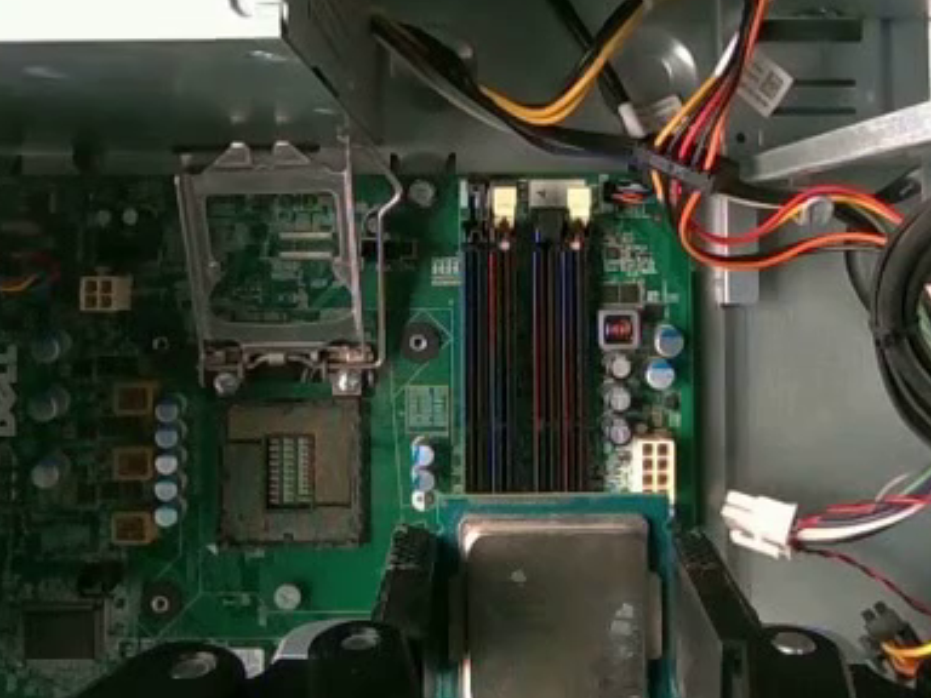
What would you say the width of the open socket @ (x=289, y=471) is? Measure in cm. 4.1 cm
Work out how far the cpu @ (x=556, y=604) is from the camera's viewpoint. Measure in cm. 14.8 cm
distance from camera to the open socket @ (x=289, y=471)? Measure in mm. 276 mm
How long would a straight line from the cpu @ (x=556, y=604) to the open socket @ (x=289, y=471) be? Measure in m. 0.145 m
